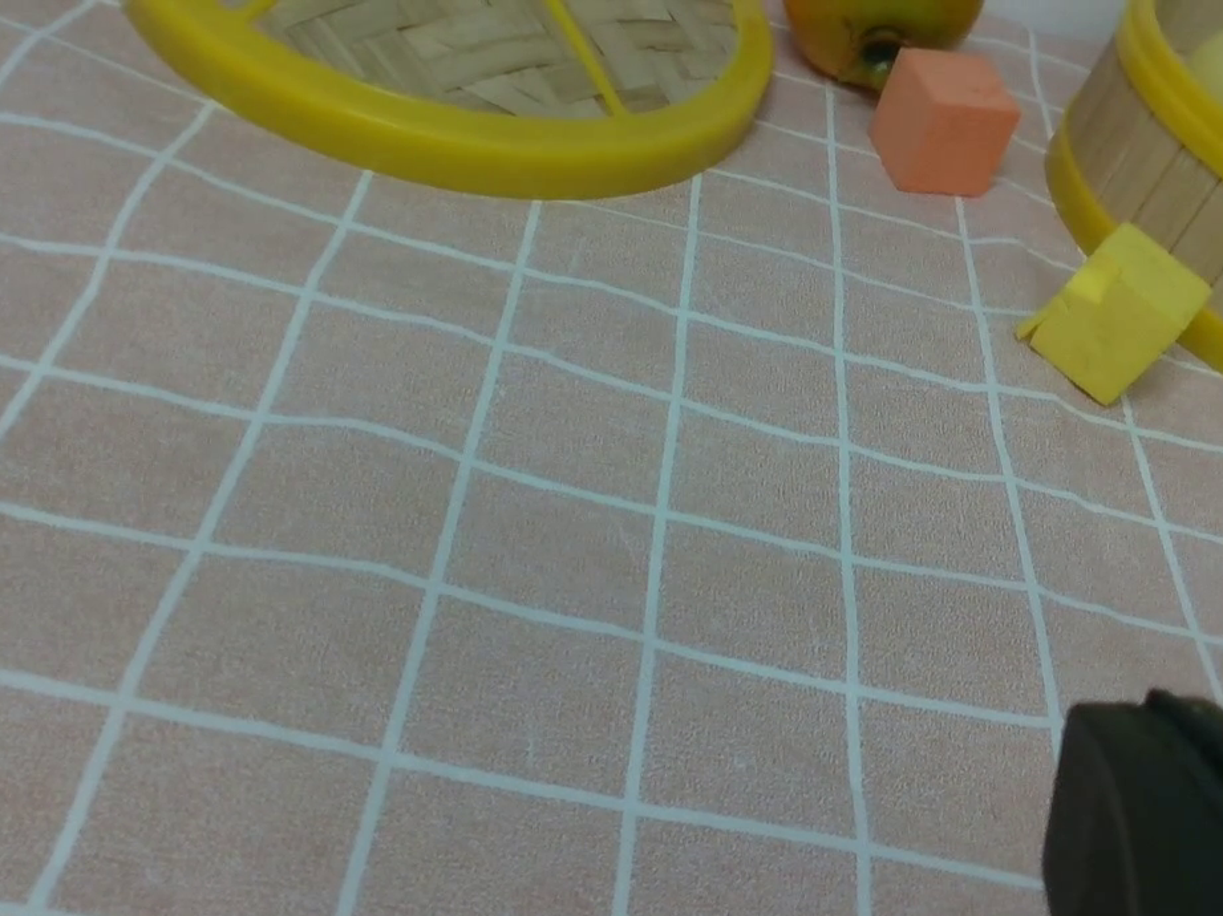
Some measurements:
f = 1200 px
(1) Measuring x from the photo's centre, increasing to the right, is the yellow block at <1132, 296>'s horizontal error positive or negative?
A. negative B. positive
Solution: B. positive
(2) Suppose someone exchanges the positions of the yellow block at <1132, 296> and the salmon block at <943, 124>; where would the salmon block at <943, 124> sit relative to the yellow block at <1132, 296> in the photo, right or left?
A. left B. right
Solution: B. right
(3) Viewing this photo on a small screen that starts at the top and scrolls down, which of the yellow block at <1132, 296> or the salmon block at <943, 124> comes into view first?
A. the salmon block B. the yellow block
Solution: A. the salmon block
